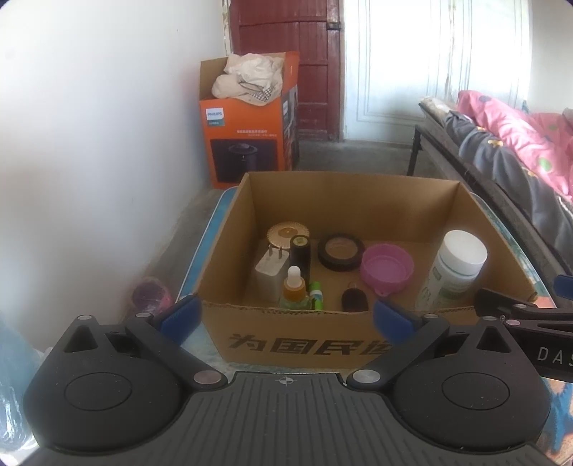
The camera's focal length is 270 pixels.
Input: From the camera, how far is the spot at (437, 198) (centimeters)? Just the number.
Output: 33.3
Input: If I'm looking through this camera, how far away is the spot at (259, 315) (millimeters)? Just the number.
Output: 176
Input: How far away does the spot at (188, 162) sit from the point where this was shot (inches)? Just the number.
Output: 50.7
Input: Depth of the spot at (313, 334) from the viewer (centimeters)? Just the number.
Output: 18.6
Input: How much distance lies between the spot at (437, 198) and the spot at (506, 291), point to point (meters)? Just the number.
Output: 0.171
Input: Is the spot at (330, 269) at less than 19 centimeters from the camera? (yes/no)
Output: No.
